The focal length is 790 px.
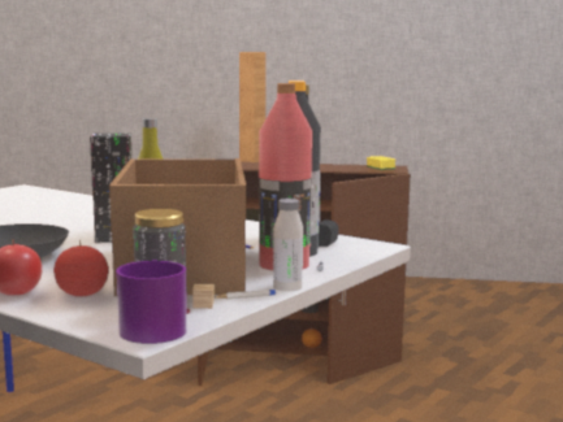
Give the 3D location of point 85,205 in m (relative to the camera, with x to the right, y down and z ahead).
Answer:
(-0.475, -0.013, 1.891)

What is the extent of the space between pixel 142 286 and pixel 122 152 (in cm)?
56.9

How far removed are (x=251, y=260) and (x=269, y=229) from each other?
0.336ft

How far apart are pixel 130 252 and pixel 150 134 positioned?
0.468 meters

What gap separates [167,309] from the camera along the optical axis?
3.235 feet

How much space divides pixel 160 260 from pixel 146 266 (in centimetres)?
3.5

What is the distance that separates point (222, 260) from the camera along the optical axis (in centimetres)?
118.4

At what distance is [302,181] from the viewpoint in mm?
1311

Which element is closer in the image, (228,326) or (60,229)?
(228,326)

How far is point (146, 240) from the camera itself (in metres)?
1.082

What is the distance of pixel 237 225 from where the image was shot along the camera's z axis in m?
1.176

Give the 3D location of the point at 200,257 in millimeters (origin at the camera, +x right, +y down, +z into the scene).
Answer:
(-121, 70, 1181)

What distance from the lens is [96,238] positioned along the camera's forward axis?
1.513 m

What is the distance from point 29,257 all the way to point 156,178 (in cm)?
34.5

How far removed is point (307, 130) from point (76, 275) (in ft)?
1.456

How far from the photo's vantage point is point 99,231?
1.511 m

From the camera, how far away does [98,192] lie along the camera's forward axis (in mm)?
1497

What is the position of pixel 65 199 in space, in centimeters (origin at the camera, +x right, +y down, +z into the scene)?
(-54.5, -3.0, 197.4)

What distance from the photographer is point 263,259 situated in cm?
134.6
